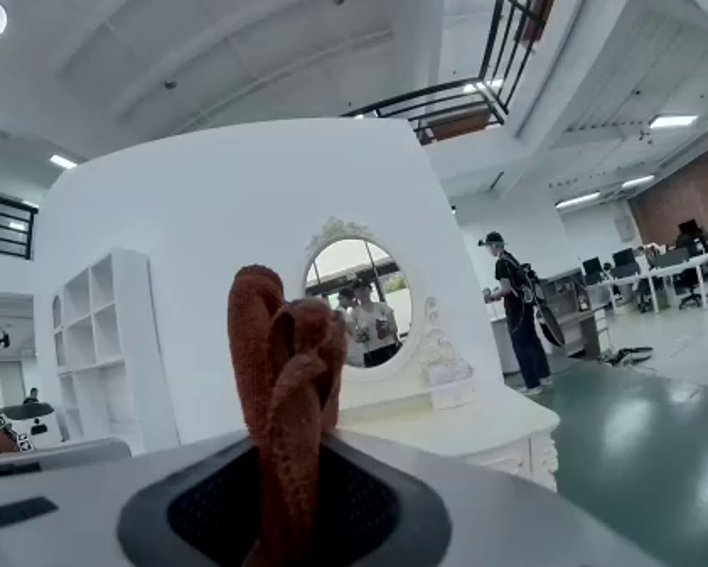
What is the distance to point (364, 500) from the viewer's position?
0.062 meters

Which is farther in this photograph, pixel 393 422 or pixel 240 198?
pixel 240 198

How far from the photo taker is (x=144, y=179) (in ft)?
3.800

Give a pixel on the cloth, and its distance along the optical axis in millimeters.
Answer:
[280, 434], 77 millimeters

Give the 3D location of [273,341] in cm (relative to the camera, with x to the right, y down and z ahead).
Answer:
(-3.0, 2.2, 9.2)

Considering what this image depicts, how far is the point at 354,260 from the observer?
1.013 metres

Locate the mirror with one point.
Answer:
(356,301)

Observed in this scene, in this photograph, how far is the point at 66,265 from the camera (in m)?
1.077

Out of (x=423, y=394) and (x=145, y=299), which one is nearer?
(x=423, y=394)

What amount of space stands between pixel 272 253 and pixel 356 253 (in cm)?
34.2

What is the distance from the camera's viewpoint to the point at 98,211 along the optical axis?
1.160 meters

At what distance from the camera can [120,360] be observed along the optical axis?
791mm

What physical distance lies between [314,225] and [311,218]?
0.034 metres

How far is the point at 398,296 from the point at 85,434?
5.774 ft

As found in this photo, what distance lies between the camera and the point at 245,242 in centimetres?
102.0

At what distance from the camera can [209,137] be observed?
1.157m

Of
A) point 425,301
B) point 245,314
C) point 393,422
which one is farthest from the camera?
point 425,301

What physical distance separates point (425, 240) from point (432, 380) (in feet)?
1.613

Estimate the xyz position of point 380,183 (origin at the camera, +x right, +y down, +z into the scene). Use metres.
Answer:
(0.114, -0.403, 1.012)
